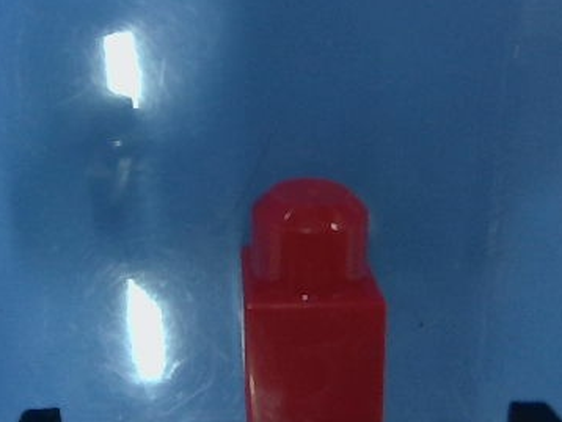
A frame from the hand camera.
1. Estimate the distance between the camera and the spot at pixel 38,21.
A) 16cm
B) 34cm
A) 16cm
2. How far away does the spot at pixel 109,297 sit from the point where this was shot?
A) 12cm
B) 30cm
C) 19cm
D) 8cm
C) 19cm
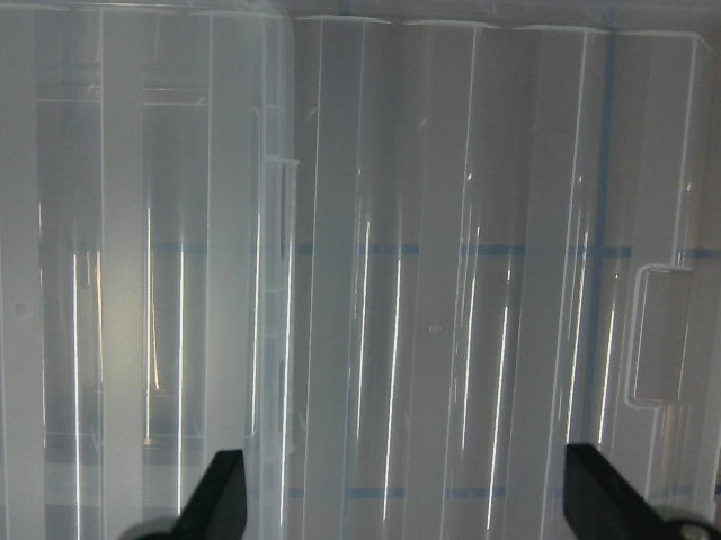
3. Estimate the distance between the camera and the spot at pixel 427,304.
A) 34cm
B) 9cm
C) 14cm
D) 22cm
A) 34cm
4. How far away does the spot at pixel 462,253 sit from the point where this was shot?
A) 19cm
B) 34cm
B) 34cm
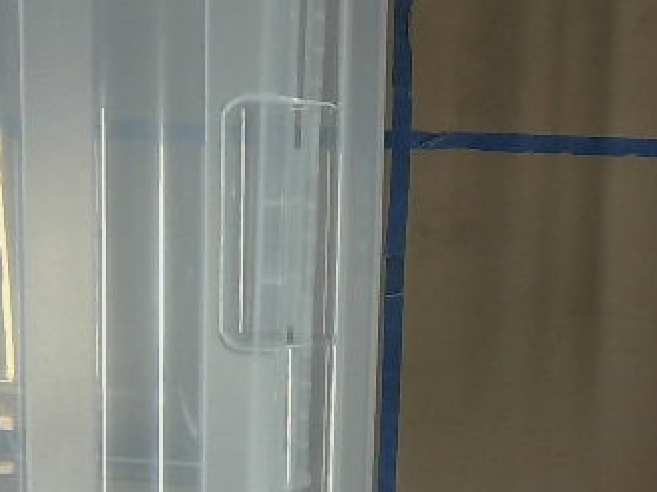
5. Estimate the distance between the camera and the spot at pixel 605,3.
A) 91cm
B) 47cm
B) 47cm
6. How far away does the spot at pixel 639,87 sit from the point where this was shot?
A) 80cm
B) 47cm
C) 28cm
B) 47cm
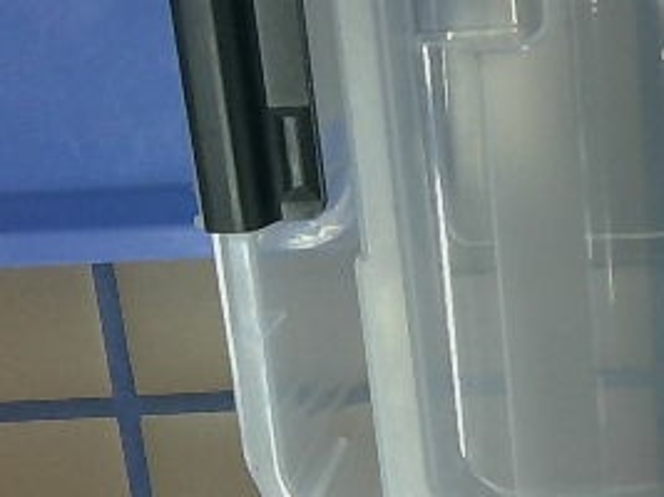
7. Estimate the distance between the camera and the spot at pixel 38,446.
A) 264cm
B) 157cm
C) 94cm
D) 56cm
D) 56cm
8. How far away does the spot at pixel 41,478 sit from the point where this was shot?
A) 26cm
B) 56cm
B) 56cm
